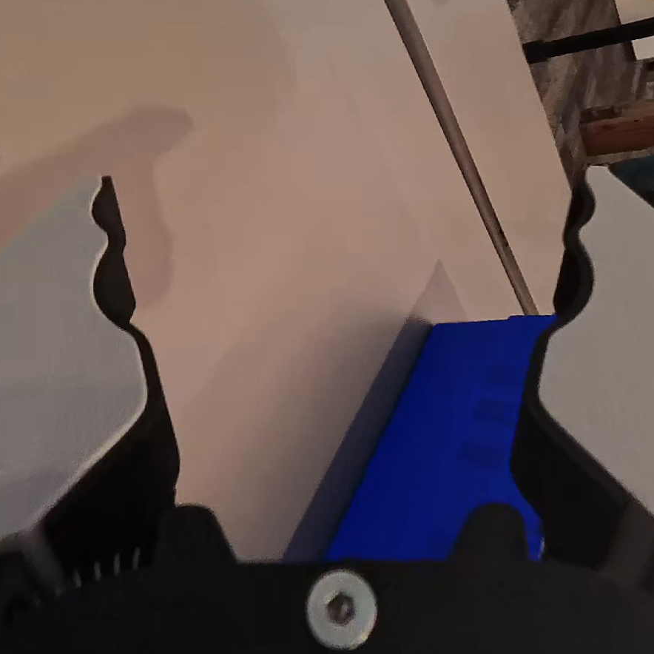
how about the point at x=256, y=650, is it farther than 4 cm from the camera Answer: yes
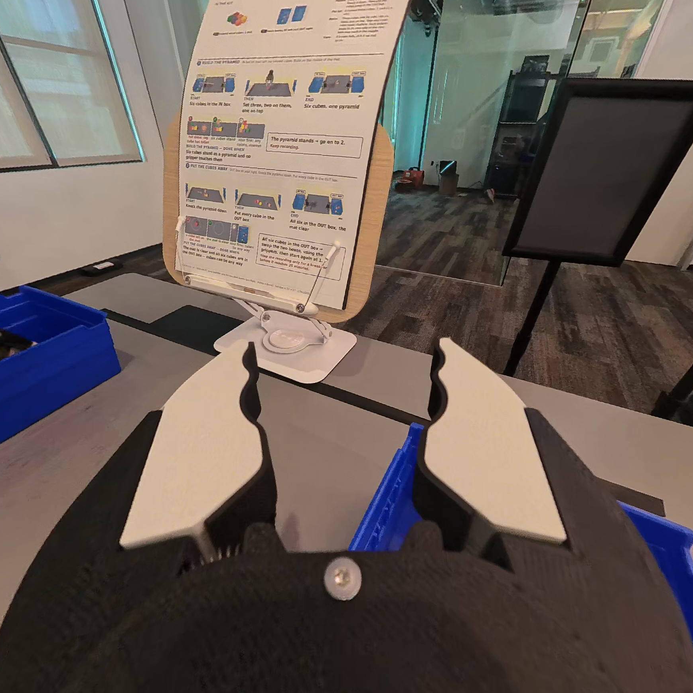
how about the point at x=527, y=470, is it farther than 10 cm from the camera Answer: no
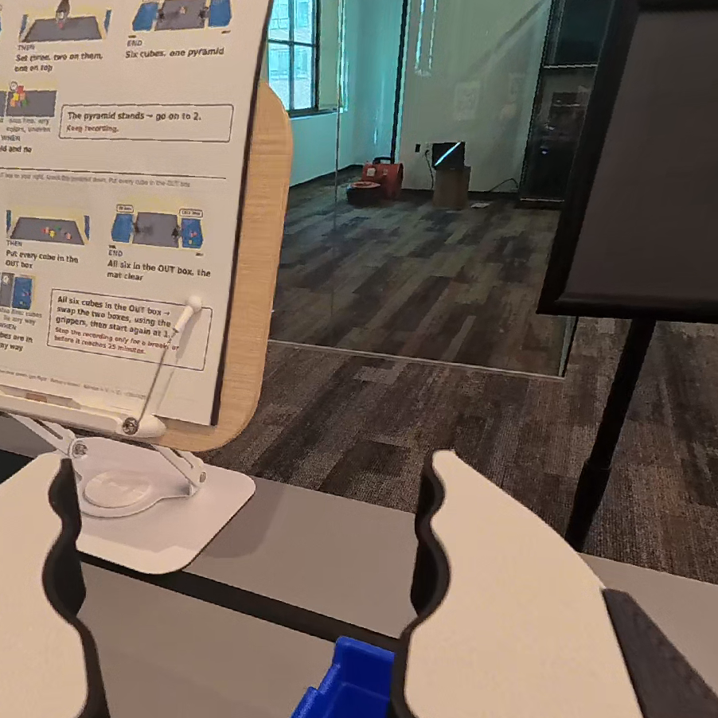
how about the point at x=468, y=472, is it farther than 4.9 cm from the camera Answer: yes
